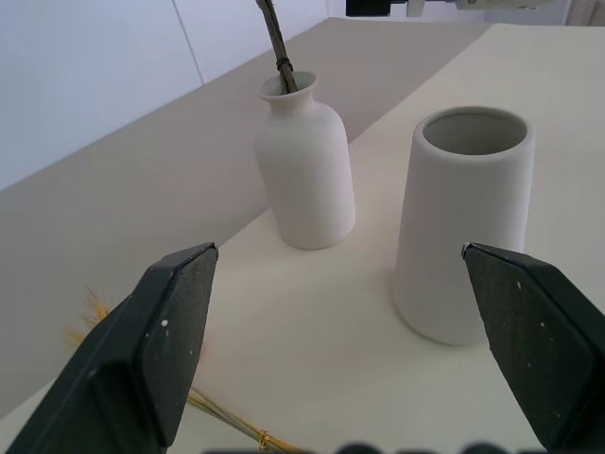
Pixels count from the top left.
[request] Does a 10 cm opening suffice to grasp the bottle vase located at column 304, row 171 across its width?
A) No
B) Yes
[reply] B
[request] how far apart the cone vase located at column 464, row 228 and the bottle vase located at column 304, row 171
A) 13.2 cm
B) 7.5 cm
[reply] A
